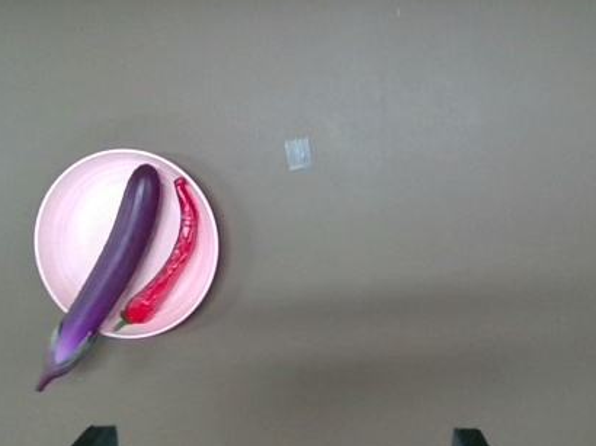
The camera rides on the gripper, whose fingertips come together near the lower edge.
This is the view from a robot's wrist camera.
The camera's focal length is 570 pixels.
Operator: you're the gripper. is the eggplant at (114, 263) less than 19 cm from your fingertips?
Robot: no
